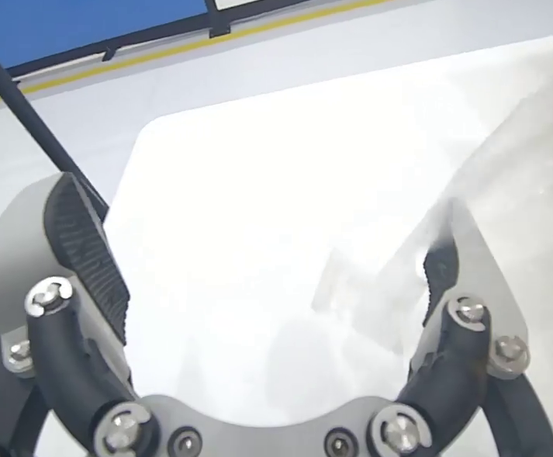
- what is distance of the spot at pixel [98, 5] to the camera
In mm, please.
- around 1920 mm
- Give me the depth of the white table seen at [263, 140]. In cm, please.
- around 36.8 cm
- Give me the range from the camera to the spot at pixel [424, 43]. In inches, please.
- around 62.4 in
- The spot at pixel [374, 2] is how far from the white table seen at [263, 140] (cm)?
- around 206.6 cm
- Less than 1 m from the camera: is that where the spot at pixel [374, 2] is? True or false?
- false
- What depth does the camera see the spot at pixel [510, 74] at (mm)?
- around 350 mm
